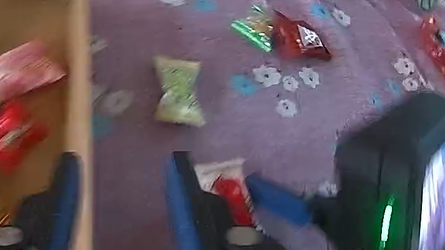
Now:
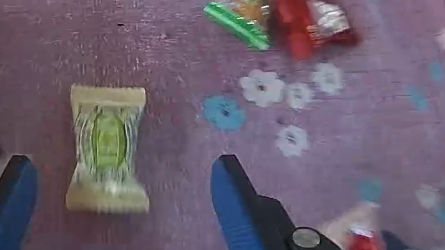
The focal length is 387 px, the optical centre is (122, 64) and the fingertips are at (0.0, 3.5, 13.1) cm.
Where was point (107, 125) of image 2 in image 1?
[179, 78]
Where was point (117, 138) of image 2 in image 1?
[184, 85]
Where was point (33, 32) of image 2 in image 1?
[126, 24]
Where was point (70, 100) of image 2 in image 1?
[154, 63]
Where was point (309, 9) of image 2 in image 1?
[298, 30]
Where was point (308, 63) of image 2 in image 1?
[296, 66]
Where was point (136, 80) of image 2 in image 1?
[192, 59]
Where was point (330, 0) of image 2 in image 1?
[312, 29]
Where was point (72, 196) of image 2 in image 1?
[159, 112]
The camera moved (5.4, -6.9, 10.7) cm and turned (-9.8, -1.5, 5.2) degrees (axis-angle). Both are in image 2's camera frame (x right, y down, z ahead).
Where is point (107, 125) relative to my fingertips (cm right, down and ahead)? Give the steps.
Match in image 1: (179, 78)
Lens distortion: small
Without the rotation = (179, 78) rotated by (9.8, 1.5, -5.2) degrees = (188, 6)
Parallax in y = 6 - 125 = -119 px
Pixels from centre = 6 - 64 = -58 px
Depth = (focal length * move down - pixels from centre * move ahead) / parallax = (387 * (-6.9) - (-58) * 10.7) / (-119) = (-2670.3 - (-620.6)) / (-119) = -2049.7 / (-119) = 17.2 cm
Right of the camera = (x - centre x) * depth / focal length = (107 - 122) * 17.2 / 387 = -0.7 cm
Down from the camera = (y - centre y) * depth / focal length = (125 - 64) * 17.2 / 387 = 2.7 cm
From the fingertips = (right, down, depth) - fingertips = (-0.7, 2.7, 17.2) - (0.0, 3.5, 13.1) = (-0.7, -0.8, 4.1) cm
Between the fingers? no
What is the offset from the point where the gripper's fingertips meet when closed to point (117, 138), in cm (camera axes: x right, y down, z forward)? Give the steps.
Match in image 1: (184, 85)
Lens distortion: small
Without the rotation = (184, 85) rotated by (9.8, 1.5, -5.2) degrees = (194, 12)
Parallax in y = 12 - 138 = -126 px
Pixels from centre = 12 - 64 = -52 px
Depth = (focal length * move down - pixels from centre * move ahead) / parallax = (387 * (-6.9) - (-52) * 10.7) / (-126) = (-2670.3 - (-556.4)) / (-126) = -2113.9 / (-126) = 16.8 cm
Right of the camera = (x - centre x) * depth / focal length = (117 - 122) * 16.8 / 387 = -0.2 cm
Down from the camera = (y - centre y) * depth / focal length = (138 - 64) * 16.8 / 387 = 3.2 cm
From the fingertips = (right, down, depth) - fingertips = (-0.2, 3.2, 16.8) - (0.0, 3.5, 13.1) = (-0.2, -0.3, 3.7) cm
Between the fingers? no
